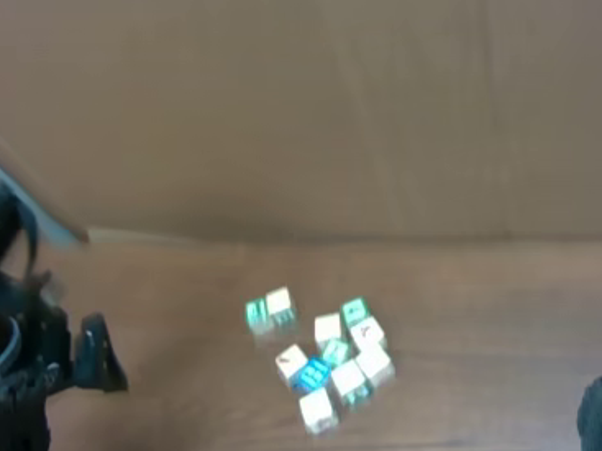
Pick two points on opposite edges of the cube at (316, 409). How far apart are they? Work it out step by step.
Real size ≈ 4.2 cm
Opposite edges: (310, 392), (324, 431)
Apparent size = √((324 − 310)² + (431 − 392)²) = 41 px
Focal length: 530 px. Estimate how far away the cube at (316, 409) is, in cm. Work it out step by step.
Distance from the camera = focal length × real size ÷ apparent size = 530 × 4.2 ÷ 41 = 54.3 cm
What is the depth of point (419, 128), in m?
0.580
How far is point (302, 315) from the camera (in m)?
0.695
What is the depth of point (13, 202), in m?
0.430
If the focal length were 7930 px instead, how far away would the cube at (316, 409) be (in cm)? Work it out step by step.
Distance from the camera = focal length × real size ÷ apparent size = 7930 × 4.2 ÷ 41 = 812.3 cm
